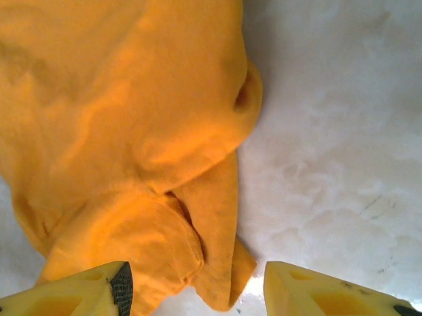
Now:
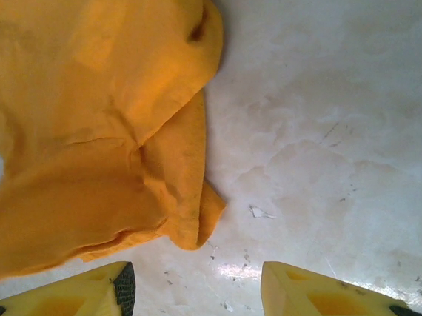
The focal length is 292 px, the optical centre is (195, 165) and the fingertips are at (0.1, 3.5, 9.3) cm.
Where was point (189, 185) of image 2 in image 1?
[222, 246]
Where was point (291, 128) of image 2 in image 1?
[329, 195]
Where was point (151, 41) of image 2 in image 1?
[189, 100]
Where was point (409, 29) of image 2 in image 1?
out of view
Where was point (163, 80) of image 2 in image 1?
[195, 135]
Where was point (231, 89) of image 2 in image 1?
[266, 149]
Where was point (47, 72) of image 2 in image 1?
[63, 108]
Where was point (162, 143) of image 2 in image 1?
[193, 197]
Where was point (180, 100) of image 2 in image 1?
[212, 156]
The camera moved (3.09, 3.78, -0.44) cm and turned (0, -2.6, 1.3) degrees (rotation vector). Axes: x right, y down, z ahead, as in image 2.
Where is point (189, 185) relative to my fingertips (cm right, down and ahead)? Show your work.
In image 1: (222, 246)
Lens distortion: small
Without the rotation = (222, 246) rotated by (0, 2.6, -1.3) degrees = (237, 246)
Parallax in y = 246 - 185 = 61 px
Pixels from centre = 246 - 165 = 81 px
Depth = (focal length * move down - pixels from centre * move ahead) / parallax = (292 * 3.78 - 81 * (-0.44)) / 61 = (1103.76 - (-35.64)) / 61 = 1139.4 / 61 = 18.7 cm
Right of the camera = (x - centre x) * depth / focal length = (189 - 195) * 18.7 / 292 = -0.4 cm
Down from the camera = (y - centre y) * depth / focal length = (185 - 165) * 18.7 / 292 = 1.3 cm
From the fingertips = (right, down, depth) - fingertips = (-0.4, 1.3, 18.7) - (0.1, 3.5, 9.3) = (-0.5, -2.2, 9.4) cm
Between the fingers? no
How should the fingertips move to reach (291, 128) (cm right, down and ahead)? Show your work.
In image 1: (329, 195)
Lens distortion: small
Without the rotation = (329, 195) rotated by (0, 2.6, -1.3) degrees = (346, 192)
Parallax in y = 192 - 128 = 64 px
Pixels from centre = 192 - 165 = 27 px
Depth = (focal length * move down - pixels from centre * move ahead) / parallax = (292 * 3.78 - 27 * (-0.44)) / 64 = (1103.76 - (-11.88)) / 64 = 1115.64 / 64 = 17.4 cm
Right of the camera = (x - centre x) * depth / focal length = (291 - 195) * 17.4 / 292 = 5.7 cm
Down from the camera = (y - centre y) * depth / focal length = (128 - 165) * 17.4 / 292 = -2.2 cm
From the fingertips = (right, down, depth) - fingertips = (5.7, -2.2, 17.4) - (0.1, 3.5, 9.3) = (5.6, -5.7, 8.1) cm
Between the fingers? no
